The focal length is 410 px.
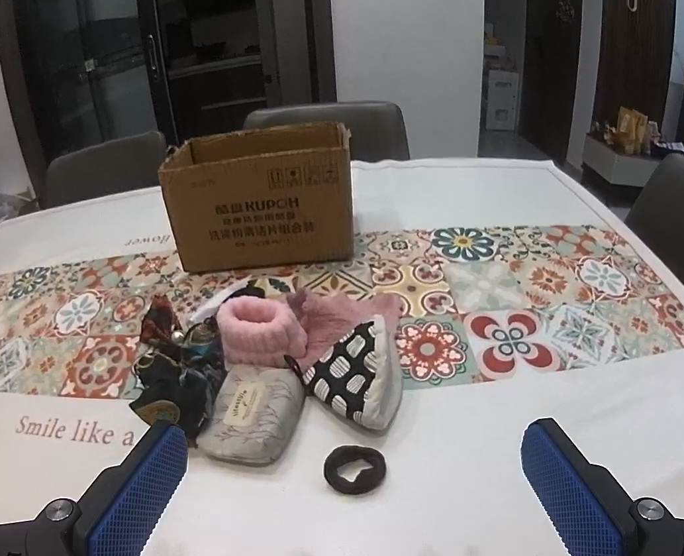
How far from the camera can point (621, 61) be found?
1.941m

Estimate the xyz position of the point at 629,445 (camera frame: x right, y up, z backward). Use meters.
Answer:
(0.259, -0.147, -0.278)

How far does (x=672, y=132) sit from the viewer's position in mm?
2150

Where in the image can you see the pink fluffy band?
[257, 329]

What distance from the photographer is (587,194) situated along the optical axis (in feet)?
2.241

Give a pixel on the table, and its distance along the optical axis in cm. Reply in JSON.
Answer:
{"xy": [579, 410], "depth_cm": 31.8}

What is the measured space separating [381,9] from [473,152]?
0.722 m

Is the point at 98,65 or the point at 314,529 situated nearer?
the point at 314,529

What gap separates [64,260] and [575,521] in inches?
30.76

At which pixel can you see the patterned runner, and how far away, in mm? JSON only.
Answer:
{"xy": [514, 303], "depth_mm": 446}

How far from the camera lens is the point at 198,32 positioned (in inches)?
124.32

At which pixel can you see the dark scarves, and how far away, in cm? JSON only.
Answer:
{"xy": [179, 369], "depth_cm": 36.1}

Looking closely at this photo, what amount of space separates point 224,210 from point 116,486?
436 mm

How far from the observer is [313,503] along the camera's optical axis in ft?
0.903

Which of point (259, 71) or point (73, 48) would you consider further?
point (259, 71)

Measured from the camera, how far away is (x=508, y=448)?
0.298 meters

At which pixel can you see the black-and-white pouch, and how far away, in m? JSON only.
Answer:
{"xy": [358, 376], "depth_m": 0.328}

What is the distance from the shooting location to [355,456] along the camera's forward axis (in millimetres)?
298

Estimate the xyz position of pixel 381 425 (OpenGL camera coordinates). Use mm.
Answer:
(31, -117, -308)

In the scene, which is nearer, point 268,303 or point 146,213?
point 268,303

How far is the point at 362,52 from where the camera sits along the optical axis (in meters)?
1.406

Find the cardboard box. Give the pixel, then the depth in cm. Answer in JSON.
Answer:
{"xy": [257, 204], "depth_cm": 47.8}

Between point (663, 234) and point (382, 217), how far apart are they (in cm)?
53.2
